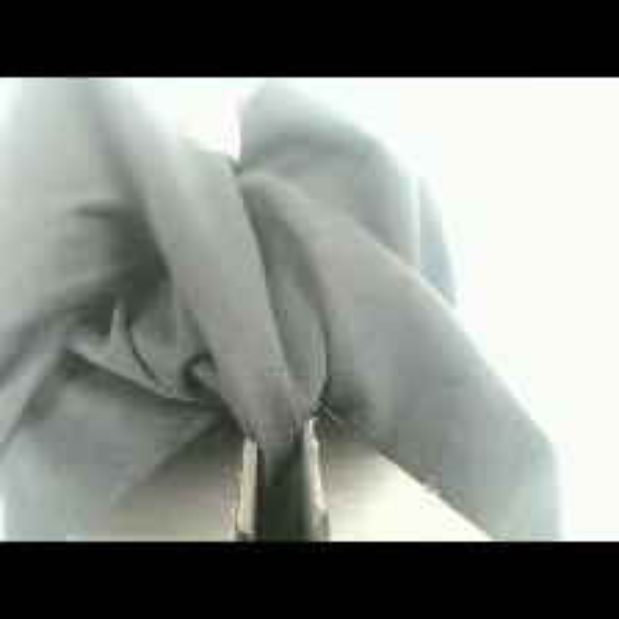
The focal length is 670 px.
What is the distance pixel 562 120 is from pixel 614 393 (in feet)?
0.59

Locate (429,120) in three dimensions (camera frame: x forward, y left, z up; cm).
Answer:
(39.3, -8.4, 11.9)

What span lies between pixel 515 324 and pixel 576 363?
0.05m

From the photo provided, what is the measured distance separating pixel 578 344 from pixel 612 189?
0.328ft

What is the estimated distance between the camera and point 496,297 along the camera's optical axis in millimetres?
411

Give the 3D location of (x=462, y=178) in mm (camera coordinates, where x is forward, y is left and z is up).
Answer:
(401, -105, 86)

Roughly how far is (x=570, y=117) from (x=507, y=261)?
9.7 cm

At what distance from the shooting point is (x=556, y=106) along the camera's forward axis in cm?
40.6

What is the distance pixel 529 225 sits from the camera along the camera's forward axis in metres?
0.41

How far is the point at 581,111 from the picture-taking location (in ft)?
1.34

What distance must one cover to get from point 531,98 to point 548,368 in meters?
0.17

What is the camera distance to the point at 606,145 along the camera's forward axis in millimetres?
415

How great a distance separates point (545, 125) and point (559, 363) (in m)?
0.15

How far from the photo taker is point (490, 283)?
410 millimetres

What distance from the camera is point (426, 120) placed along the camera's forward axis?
1.287 feet

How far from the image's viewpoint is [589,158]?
41.4cm

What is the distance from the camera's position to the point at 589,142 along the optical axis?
41.3cm

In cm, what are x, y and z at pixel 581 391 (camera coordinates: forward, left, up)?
(42.7, -18.9, -4.6)
